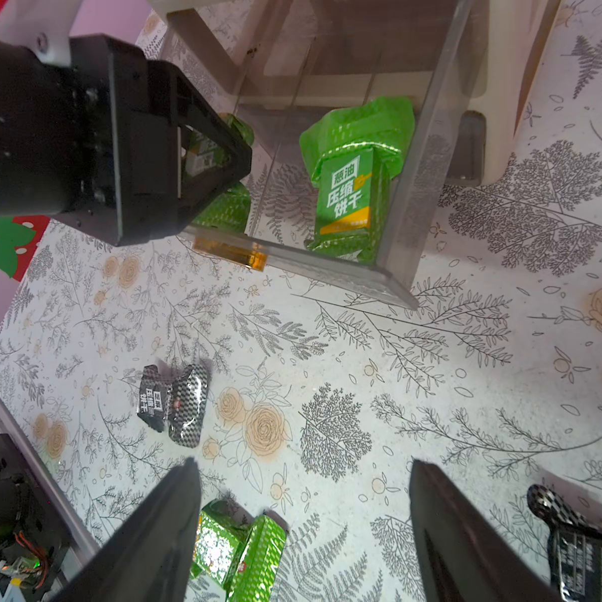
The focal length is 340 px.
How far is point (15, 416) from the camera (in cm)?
45.0
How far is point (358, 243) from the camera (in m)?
0.162
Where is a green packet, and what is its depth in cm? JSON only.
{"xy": [258, 563], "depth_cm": 24.8}
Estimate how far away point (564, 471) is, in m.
0.190
